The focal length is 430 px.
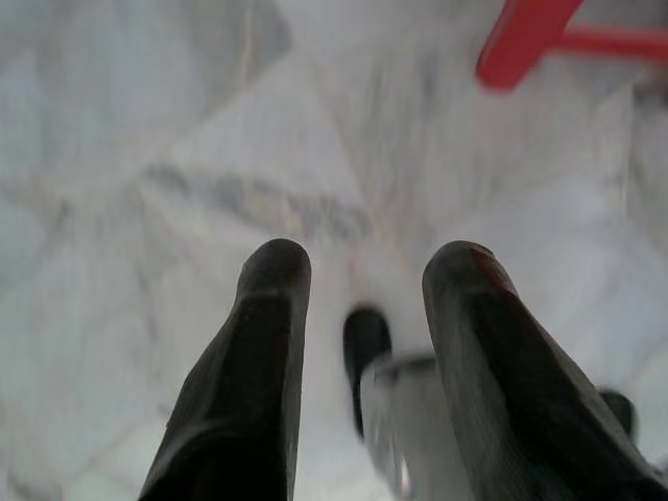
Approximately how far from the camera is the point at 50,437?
672mm

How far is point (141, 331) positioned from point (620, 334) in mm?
731

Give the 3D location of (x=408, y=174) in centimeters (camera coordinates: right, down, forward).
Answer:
(11.0, -12.0, 66.8)

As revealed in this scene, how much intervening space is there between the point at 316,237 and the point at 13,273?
1.687ft

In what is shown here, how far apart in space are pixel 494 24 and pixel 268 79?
379 mm

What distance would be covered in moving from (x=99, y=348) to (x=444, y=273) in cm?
72.9

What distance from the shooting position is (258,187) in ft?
2.25

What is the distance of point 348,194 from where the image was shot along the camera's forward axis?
67.1 cm

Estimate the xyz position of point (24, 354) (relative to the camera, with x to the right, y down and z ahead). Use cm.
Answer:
(-51.1, 16.7, 68.9)

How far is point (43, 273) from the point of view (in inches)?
27.58

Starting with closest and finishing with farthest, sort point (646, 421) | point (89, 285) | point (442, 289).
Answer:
point (442, 289) < point (646, 421) < point (89, 285)

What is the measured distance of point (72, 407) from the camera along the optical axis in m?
0.67

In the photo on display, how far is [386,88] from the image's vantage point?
687 millimetres

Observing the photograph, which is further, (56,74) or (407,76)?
(56,74)

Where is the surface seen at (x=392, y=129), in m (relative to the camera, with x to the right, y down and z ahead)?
(0.087, -0.194, 0.678)

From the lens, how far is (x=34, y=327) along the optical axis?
0.69 m

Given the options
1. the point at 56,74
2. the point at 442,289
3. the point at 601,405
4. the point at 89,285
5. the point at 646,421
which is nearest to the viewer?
the point at 601,405

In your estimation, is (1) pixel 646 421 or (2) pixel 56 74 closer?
(1) pixel 646 421

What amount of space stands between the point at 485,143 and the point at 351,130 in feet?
0.70

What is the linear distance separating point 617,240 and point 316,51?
55.8cm

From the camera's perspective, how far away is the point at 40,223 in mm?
711

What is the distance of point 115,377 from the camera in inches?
26.47
